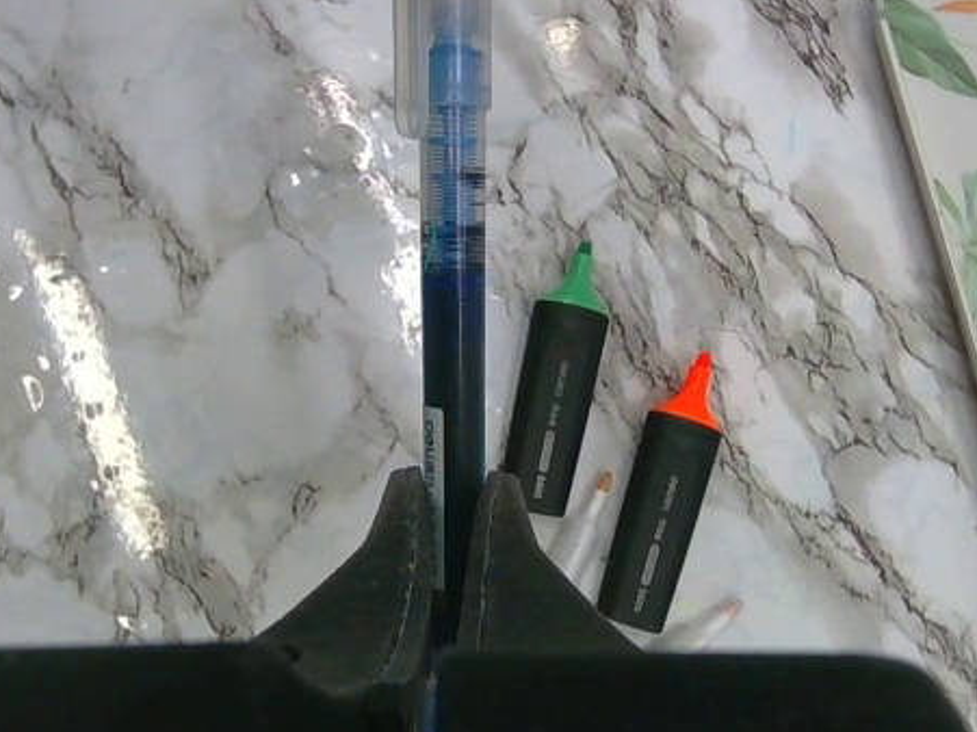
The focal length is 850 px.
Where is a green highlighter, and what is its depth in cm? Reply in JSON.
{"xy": [568, 328], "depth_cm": 29.6}
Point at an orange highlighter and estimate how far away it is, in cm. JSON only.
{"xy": [674, 462], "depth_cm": 29.2}
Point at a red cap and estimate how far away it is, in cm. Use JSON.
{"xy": [694, 403], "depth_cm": 29.9}
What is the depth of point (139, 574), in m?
0.28
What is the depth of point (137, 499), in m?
0.28
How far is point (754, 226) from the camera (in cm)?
33.1
